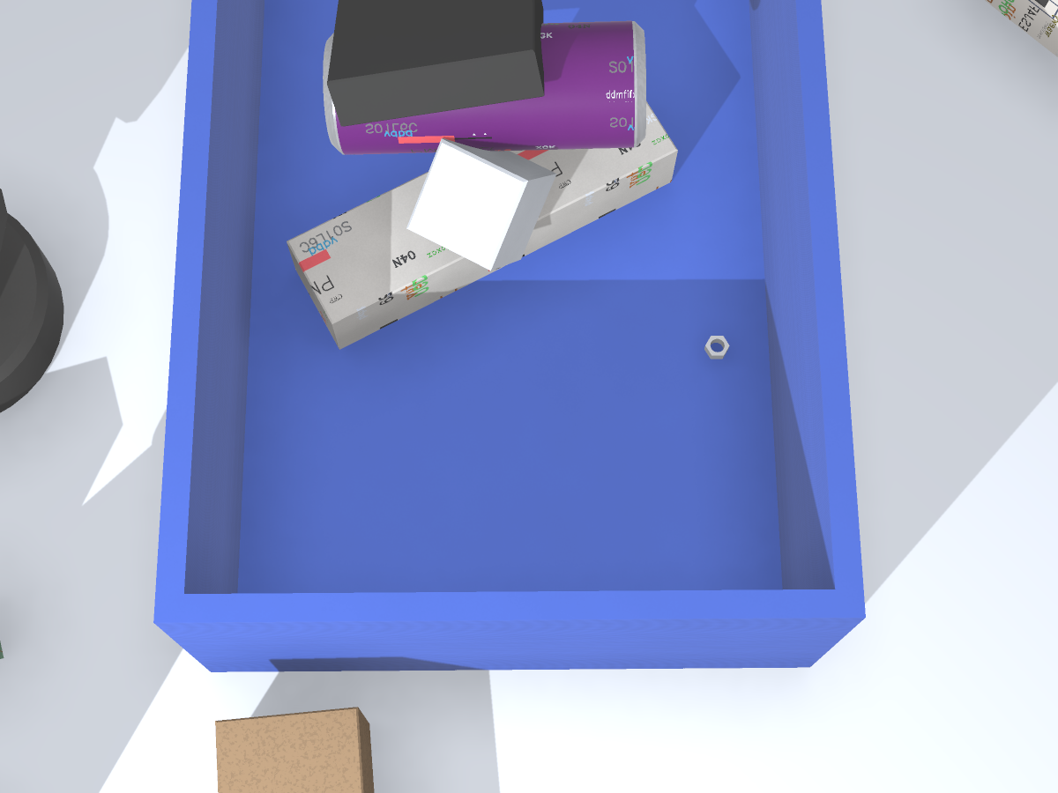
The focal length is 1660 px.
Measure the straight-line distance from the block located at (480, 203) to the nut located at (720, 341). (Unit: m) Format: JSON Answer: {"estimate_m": 0.139}
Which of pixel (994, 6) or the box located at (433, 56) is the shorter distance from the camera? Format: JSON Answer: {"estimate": "box located at (433, 56)"}
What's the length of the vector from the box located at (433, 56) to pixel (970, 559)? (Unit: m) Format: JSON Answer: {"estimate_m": 0.322}
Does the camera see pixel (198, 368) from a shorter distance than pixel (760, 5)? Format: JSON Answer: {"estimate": true}
